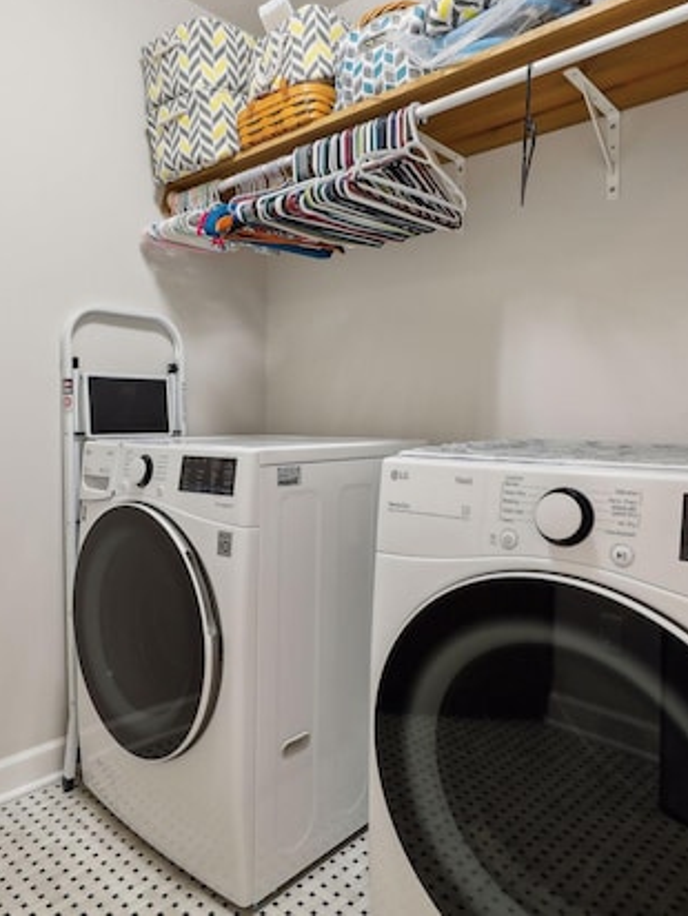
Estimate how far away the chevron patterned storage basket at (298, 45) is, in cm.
165.4
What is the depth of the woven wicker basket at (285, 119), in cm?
168.0
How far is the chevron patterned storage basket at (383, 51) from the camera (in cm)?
152.9
